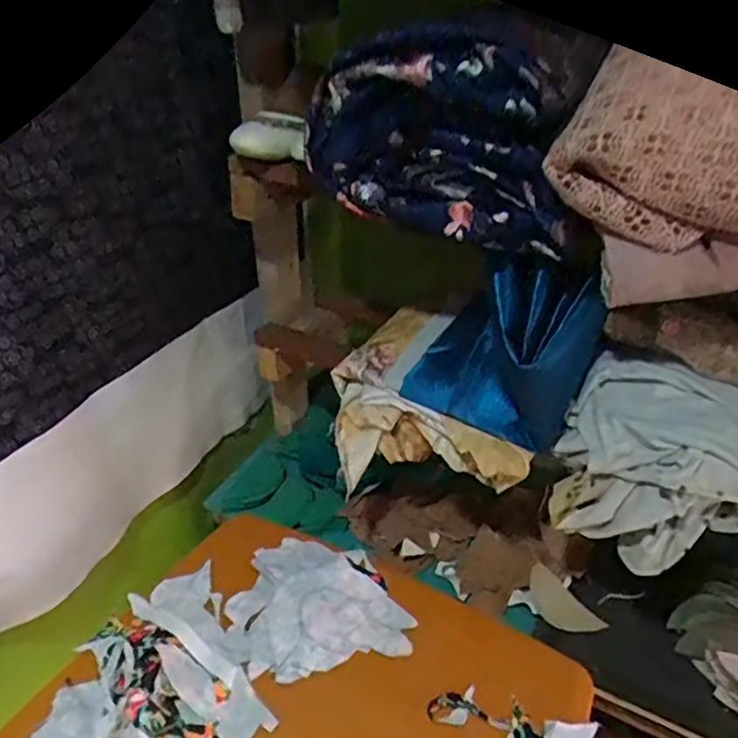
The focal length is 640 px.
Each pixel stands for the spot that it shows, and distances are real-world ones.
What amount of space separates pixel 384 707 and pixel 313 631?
10.7cm

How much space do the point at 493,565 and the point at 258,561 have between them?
32.1cm

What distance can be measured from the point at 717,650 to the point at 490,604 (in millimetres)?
270

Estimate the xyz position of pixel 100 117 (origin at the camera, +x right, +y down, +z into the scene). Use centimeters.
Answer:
(-29.8, -27.9, 71.3)

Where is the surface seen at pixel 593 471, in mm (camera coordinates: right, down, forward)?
(233, 107, 668)

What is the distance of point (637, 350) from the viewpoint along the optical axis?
0.692 meters

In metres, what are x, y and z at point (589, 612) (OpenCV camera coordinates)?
(0.282, 0.311, 0.821)

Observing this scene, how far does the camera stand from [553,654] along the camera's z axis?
66.2cm

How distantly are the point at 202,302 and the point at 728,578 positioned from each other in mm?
797

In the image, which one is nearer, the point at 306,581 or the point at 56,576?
the point at 306,581

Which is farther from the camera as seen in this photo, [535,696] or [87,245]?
[87,245]

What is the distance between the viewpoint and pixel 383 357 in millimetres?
766

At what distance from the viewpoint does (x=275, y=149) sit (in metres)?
0.732

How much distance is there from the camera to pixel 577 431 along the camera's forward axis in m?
0.680

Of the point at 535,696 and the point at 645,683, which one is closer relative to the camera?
the point at 535,696

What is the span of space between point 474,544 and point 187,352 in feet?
1.650

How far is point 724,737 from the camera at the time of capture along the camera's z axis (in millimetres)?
710

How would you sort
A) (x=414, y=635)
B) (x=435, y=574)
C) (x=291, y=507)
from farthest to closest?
(x=291, y=507)
(x=435, y=574)
(x=414, y=635)

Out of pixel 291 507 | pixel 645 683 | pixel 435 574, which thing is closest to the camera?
pixel 645 683

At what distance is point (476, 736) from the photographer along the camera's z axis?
60.4 cm

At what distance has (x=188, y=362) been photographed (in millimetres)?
966

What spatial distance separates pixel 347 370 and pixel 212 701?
0.376 metres

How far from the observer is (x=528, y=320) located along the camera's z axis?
683 mm
